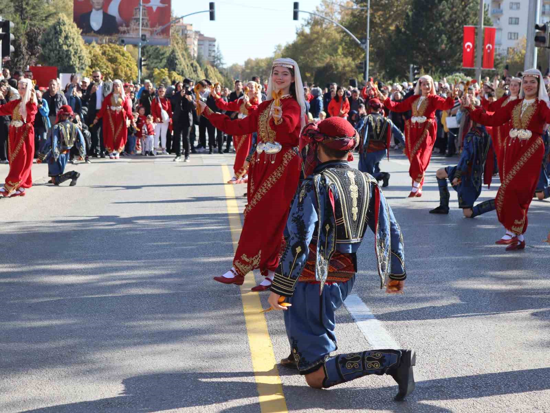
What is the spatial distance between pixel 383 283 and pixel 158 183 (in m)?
11.4

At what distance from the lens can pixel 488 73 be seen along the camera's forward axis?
7238 cm

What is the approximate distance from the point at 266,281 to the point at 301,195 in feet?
9.09

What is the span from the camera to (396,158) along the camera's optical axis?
22.0m

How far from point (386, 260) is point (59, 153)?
11028mm

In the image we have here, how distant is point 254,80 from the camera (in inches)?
761

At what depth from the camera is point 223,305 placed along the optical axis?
6211 millimetres

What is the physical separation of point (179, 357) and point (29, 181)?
9.13m

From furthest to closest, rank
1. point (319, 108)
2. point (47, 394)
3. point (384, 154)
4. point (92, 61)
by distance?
point (92, 61) > point (319, 108) > point (384, 154) > point (47, 394)

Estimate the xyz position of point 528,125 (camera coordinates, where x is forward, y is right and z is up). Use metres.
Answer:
(8.73, 2.76, 0.89)

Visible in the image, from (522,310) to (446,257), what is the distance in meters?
2.10

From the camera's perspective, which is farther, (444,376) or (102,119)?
(102,119)

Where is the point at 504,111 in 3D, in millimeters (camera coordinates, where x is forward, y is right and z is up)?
(8875, 2543, 1051)

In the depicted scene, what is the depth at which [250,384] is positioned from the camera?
14.5ft

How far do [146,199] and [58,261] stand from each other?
16.5ft

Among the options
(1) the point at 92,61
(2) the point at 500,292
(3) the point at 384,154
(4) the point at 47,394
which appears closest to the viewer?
(4) the point at 47,394

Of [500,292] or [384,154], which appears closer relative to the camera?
[500,292]

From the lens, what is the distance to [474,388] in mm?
4402

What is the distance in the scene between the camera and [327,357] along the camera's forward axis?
13.8ft

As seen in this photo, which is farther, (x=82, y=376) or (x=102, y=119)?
(x=102, y=119)

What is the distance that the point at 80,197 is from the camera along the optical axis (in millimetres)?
12992

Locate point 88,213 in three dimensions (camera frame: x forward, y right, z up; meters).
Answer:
(11.26, -2.62, -0.10)

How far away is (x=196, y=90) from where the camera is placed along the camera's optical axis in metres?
8.18
